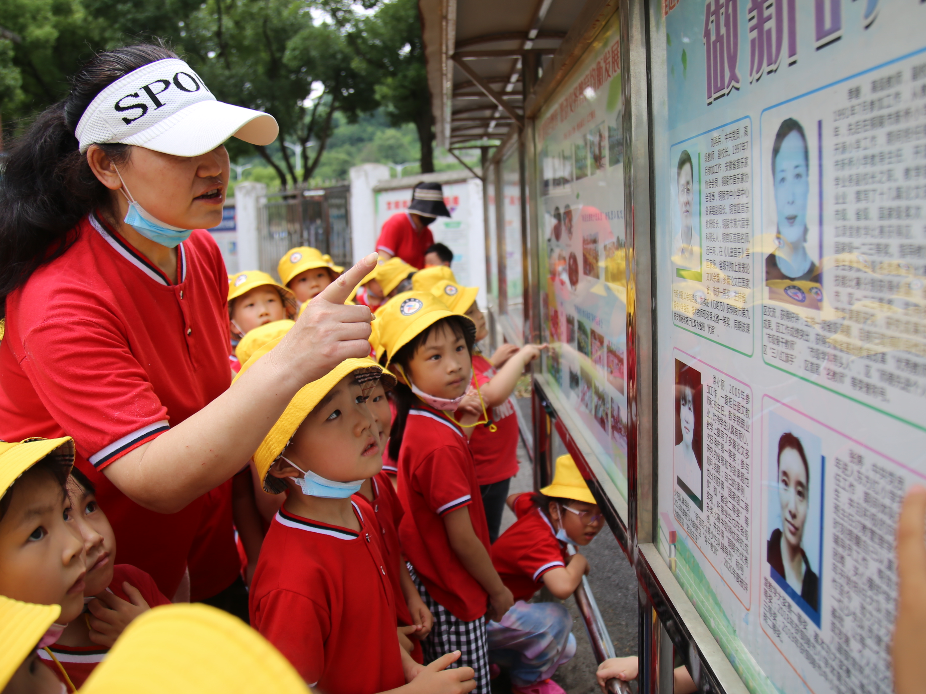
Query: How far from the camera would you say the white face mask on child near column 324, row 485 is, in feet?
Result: 4.1
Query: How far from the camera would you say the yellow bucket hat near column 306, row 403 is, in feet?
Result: 4.1
